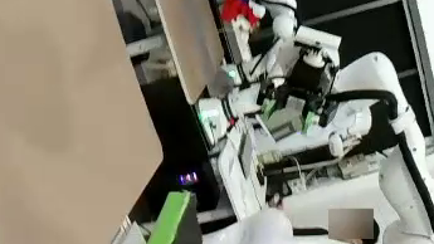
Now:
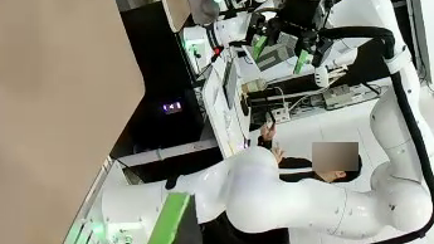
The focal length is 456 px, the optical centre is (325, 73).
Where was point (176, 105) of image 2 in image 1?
[193, 175]
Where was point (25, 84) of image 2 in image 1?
[52, 141]
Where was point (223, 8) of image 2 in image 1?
[237, 80]
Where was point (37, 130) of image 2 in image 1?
[62, 183]
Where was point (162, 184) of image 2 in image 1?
out of view
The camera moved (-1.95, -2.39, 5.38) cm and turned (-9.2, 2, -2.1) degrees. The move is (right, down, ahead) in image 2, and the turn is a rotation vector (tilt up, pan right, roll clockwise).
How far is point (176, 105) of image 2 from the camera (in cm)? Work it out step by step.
Match in image 1: (193, 175)
Lens distortion: too large to triangulate
Depth: about 262.8 cm
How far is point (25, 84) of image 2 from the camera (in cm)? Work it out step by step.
Match in image 1: (52, 141)
Lens distortion: too large to triangulate
Depth: about 53.4 cm
